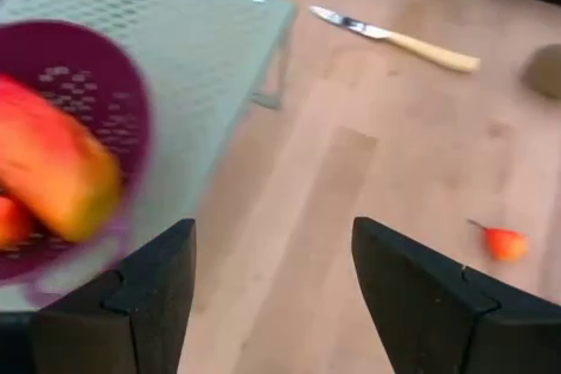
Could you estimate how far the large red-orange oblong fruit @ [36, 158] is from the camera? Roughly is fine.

19 cm

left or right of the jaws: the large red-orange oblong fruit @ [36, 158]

Left

